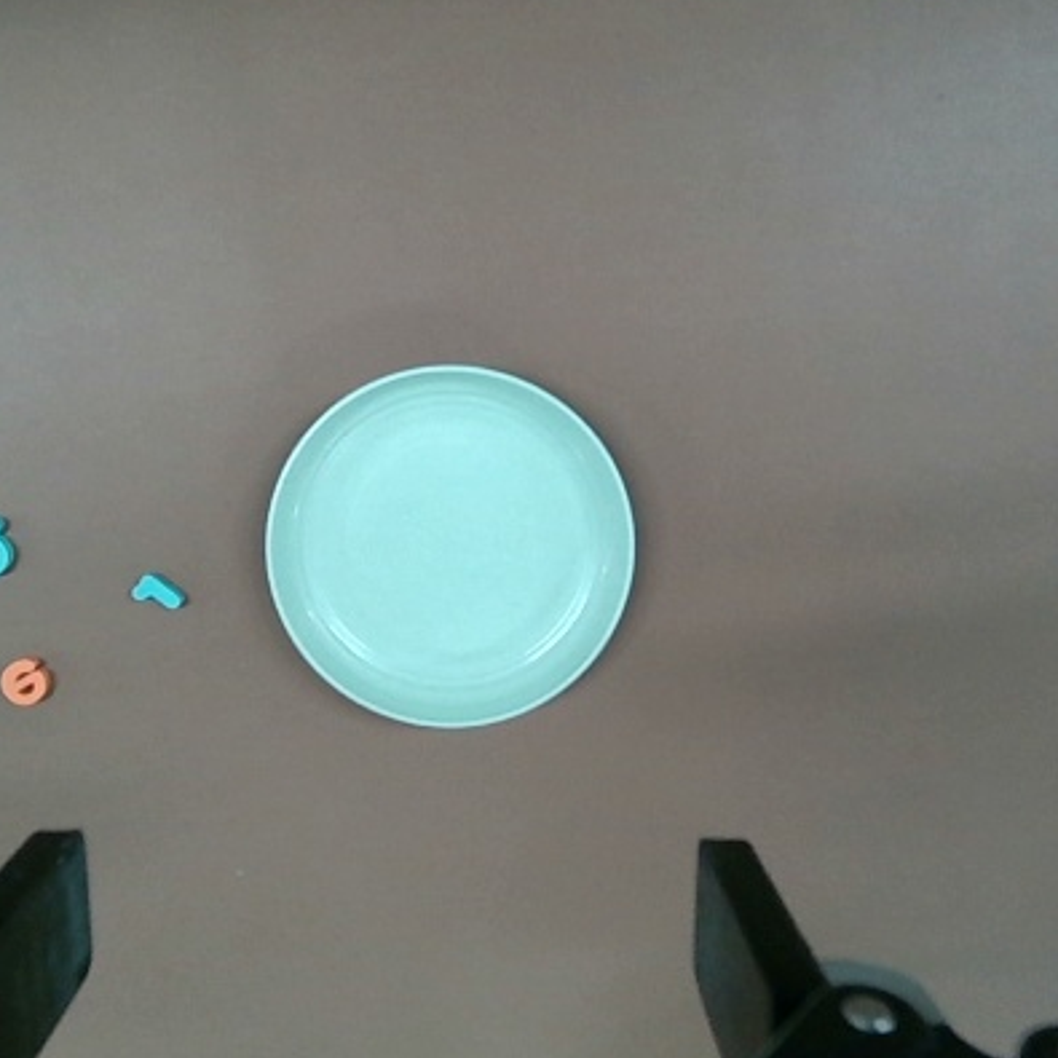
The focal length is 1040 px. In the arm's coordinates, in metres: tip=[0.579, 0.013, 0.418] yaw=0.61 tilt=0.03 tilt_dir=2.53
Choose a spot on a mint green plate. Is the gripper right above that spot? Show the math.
Mint green plate: pixel (448, 520)
Going straight down, the gripper lands at: (451, 523)
Gap right in the image ≈ -0.002 m
Gap up in the image ≈ 0.001 m
Image right, in the arm's axes = (cos(yaw), sin(yaw)) = (cos(0.61), sin(0.61)) = (0.820, 0.573)
Image up, in the arm's axes = (-sin(yaw), cos(yaw)) = (-0.573, 0.820)
Move = gap right × image right + gap up × image up = -0.002 × (0.820, 0.573) + 0.001 × (-0.573, 0.820) = (-0.002, 0.000) m
Target = tip + move = (0.579, 0.013) + (-0.002, 0.000) = (0.577, 0.013) m
Distance to move = √((-0.002)² + 0.000²) = 0.002 m
Lined up (within 0.02 m)? 0.002 < 0.02, so yes
